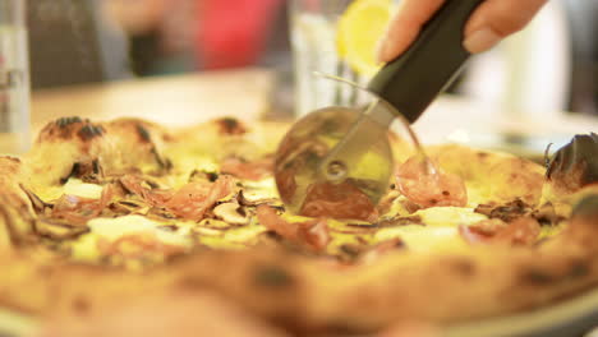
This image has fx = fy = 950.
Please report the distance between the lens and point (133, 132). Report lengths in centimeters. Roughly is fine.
I'd estimate 66 centimeters.

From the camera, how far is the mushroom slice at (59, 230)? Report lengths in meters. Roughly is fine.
It's roughly 0.50 meters from the lens.

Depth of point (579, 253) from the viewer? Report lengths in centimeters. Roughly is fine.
The camera is 44 centimeters from point (579, 253).

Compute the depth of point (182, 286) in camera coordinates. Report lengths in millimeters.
I'd estimate 401 millimeters.

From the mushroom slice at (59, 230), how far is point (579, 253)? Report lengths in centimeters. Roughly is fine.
Straight line: 26 centimeters.

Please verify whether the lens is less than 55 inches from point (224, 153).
Yes.

